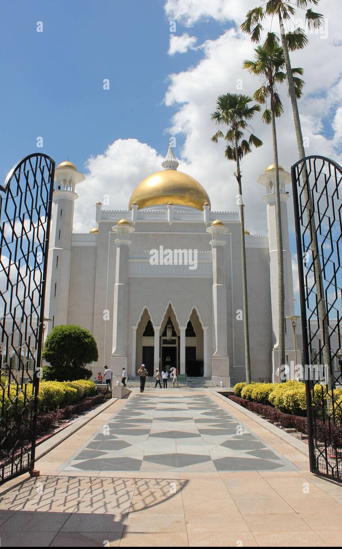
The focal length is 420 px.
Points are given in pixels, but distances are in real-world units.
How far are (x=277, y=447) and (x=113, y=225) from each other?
25448 mm

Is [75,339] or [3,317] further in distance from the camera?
[75,339]

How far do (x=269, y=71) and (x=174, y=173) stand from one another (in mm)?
18270

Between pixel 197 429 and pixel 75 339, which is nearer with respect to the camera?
pixel 197 429

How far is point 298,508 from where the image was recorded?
13.8ft

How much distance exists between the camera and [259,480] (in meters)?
5.38

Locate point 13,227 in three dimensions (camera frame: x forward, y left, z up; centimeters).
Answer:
(540, 200, 59)

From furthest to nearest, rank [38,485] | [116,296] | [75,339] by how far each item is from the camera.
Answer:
[116,296] > [75,339] > [38,485]

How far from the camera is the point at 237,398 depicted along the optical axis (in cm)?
1618

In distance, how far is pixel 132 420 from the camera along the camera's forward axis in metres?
10.8

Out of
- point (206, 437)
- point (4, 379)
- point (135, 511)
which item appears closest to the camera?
point (135, 511)

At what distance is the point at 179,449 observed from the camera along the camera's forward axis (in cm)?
729

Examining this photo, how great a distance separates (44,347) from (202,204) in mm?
19724

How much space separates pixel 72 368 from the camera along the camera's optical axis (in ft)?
56.7

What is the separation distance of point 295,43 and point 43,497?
14716 mm

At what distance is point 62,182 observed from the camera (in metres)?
29.4

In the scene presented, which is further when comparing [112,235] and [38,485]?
[112,235]

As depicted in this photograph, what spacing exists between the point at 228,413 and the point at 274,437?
12.8 feet

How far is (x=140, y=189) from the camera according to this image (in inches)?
1354

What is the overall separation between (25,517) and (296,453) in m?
4.63

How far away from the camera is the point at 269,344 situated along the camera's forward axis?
29.1 m

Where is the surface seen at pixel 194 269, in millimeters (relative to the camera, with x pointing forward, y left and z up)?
(27840, -1515, 306)

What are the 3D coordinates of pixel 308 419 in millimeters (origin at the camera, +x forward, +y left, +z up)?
(5659, -1845, -1943)
